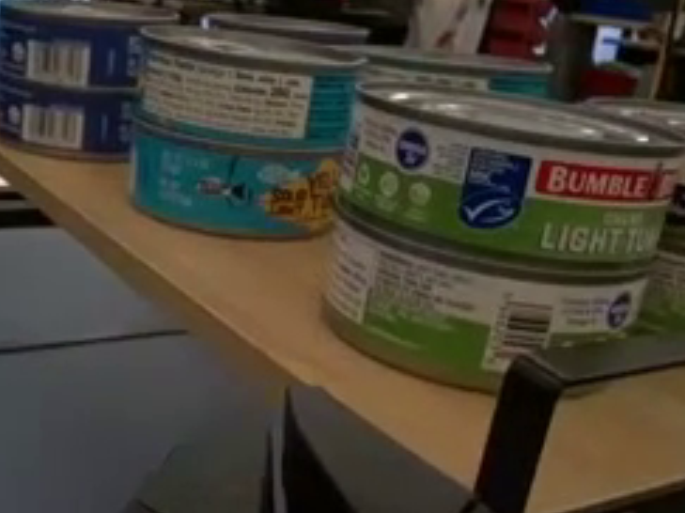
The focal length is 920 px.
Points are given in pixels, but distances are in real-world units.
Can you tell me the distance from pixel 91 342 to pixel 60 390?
7.2 centimetres

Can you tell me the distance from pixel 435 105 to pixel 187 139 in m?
0.111

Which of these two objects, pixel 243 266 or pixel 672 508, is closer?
pixel 672 508

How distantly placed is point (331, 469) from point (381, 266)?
155 millimetres

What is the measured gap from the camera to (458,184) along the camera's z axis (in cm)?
22.0

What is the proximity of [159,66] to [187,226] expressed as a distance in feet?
0.189

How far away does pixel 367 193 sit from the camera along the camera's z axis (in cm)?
23.7

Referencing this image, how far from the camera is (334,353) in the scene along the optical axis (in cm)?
24.3

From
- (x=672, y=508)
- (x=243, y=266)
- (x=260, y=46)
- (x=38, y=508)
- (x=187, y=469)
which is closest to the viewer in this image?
(x=187, y=469)

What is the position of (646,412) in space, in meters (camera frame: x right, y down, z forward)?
(0.073, 0.039, 0.242)

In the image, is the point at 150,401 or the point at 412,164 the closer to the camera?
the point at 412,164

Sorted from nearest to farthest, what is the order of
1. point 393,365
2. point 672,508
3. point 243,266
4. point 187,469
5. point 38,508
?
point 187,469, point 672,508, point 393,365, point 243,266, point 38,508

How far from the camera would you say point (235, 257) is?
308 mm

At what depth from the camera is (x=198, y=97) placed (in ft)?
1.022

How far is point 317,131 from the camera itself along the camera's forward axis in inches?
12.76

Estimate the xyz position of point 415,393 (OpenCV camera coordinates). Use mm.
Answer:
(17, 33, 228)

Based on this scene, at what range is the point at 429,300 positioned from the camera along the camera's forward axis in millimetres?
229

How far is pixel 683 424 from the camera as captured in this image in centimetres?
23.9

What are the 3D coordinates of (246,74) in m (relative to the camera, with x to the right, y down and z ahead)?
(-0.033, -0.061, 0.309)

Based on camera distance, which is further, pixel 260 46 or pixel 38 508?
pixel 38 508

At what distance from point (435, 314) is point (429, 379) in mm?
18

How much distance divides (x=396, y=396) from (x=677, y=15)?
115.18 inches

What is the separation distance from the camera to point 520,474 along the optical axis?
6.75 inches
